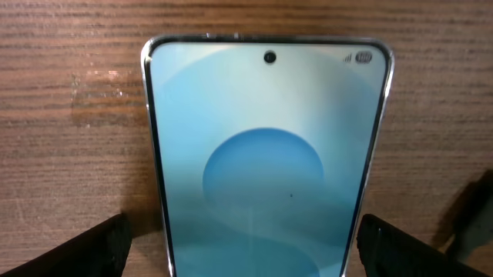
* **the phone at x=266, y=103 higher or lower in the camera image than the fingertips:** higher
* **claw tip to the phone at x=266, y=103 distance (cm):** 5
